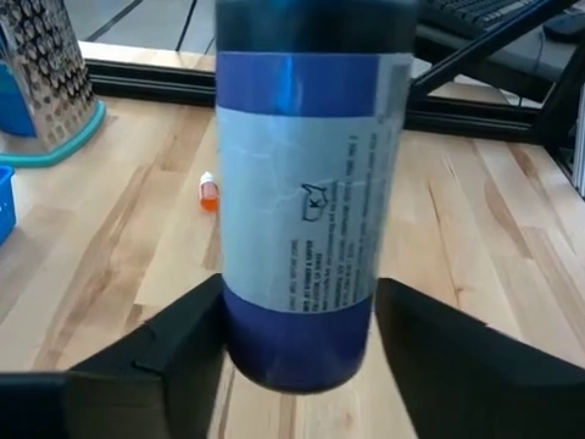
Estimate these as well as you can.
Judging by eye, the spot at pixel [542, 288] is 36.2 centimetres from the camera.
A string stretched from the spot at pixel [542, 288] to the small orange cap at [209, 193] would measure 31.6 centimetres.
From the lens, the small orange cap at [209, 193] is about 38.2 centimetres away.
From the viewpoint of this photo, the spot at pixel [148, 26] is 294.2 centimetres away.
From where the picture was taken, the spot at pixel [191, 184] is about 41.2 centimetres away.
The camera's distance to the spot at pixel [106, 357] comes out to 6.1 centimetres.
